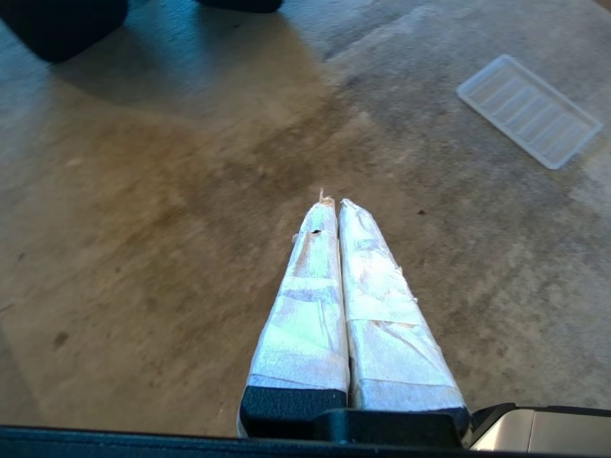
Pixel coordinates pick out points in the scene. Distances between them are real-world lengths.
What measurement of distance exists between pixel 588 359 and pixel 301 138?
2.129ft

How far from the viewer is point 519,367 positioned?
2.228ft

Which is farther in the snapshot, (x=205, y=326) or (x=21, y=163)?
(x=21, y=163)

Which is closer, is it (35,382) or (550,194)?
(35,382)

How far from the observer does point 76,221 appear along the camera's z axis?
73.9 centimetres

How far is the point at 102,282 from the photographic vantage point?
69.5 centimetres

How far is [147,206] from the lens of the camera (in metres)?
0.759

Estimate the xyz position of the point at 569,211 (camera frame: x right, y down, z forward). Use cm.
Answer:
(51.7, -3.4, 80.9)

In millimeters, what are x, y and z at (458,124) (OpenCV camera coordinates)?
(325, -223, 883)

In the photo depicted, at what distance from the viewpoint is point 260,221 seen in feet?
2.495

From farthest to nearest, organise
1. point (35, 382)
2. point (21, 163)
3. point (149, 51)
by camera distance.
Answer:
point (149, 51) > point (21, 163) > point (35, 382)

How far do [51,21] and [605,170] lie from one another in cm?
116.5

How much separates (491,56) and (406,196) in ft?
1.492

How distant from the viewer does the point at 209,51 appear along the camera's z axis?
3.058 ft

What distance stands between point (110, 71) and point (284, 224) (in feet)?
1.745

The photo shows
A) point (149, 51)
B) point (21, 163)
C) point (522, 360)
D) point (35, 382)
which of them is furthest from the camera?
point (149, 51)

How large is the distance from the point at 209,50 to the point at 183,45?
6.0cm

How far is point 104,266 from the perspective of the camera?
707 mm

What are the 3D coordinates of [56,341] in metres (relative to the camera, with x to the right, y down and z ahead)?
(-0.405, 0.182, 0.650)

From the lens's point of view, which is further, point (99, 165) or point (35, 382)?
point (99, 165)

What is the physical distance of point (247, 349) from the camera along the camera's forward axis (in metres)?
0.663

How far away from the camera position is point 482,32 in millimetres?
1011

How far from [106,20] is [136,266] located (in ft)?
1.922
